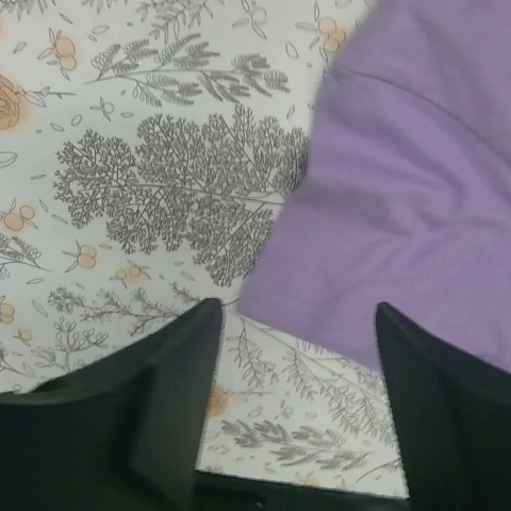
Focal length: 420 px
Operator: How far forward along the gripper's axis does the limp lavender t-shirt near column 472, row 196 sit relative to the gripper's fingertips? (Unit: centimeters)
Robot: 10.7 centimeters
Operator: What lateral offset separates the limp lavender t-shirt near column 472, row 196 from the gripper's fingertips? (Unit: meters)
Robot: right: 0.104 meters
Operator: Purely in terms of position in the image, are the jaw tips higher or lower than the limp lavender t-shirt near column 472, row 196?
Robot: lower
